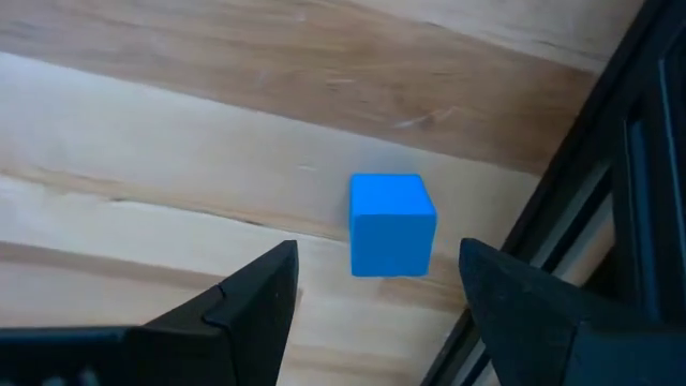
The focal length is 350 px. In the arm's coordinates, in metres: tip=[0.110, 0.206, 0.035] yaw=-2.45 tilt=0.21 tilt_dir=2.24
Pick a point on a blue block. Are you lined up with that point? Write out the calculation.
Blue block: pixel (391, 207)
Spot straight below the gripper: (379, 222)
Offset right in the picture ≈ 0.004 m
Offset up in the picture ≈ 0.003 m
Picture right, in the arm's axes = (cos(yaw), sin(yaw)) = (cos(-2.45), sin(-2.45)) = (-0.770, -0.638)
Picture up, in the arm's axes = (-sin(yaw), cos(yaw)) = (0.638, -0.770)
Move = offset right * picture right + offset up * picture up = 0.004 * (-0.770, -0.638) + 0.003 * (0.638, -0.770) = (-0.001, -0.005) m
Target = tip + move = (0.110, 0.206) + (-0.001, -0.005) = (0.109, 0.201) m
Distance to move = sqrt((-0.001)^2 + (-0.005)^2) = 0.005 m
Lined up (within 0.02 m)? 0.005 < 0.02, so yes
